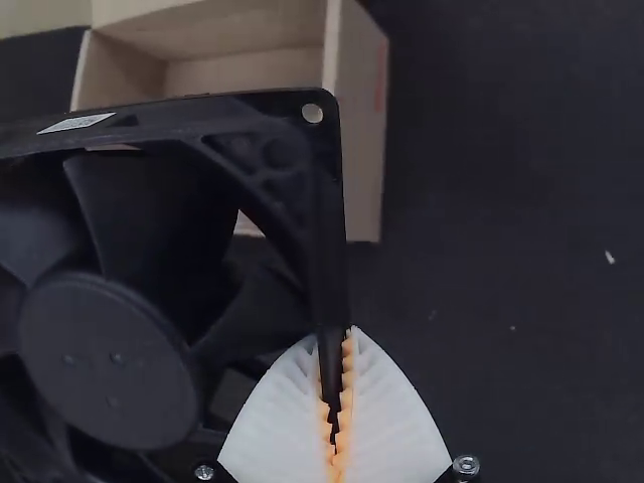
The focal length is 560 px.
### What's the camera's distance to the open cardboard box located at [352, 121], in mm? No need to be exact. Digits only.
261

### What is the direct line distance between point [468, 116] and the open cardboard box located at [352, 121], in mm? No need to be exact. Digits only.
85

### I need the actual distance from point [517, 32] to point [479, 164], not the on-screen one. (Unit: mm) No need to be exact. Digits only.
89

### How much distance separates the camera from point [492, 94], in mm? No need to be exact. Digits only.
301

### From where this photo was taken, how far away is point [520, 128], in mm? No need to be exact. Digits only.
296

### Point [468, 116] is less than 530 mm from camera, true? True or false?
True

